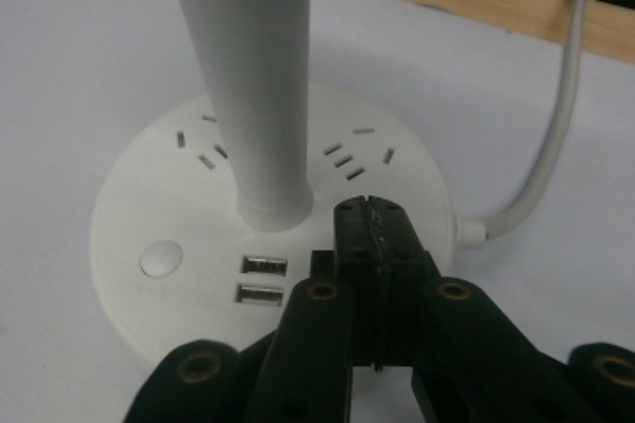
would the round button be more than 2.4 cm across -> no
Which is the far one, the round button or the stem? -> Seen from the camera, of the round button and the stem the further one is the round button.
